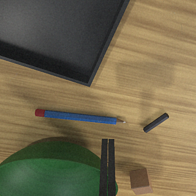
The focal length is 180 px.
true distance the block at <140, 182> to the pencil at <77, 117> (cm): 19.0
measured depth of the spot at <182, 171> (cm): 35.3
est. distance the spot at <182, 171> to the bowl at <49, 173> (cm): 26.0
camera depth of the block at <140, 182> (cm): 33.0
distance to the pencil at <77, 117> minus distance to the spot at <57, 23> (cm): 7.6
the bowl at <49, 173> depth (cm): 34.6
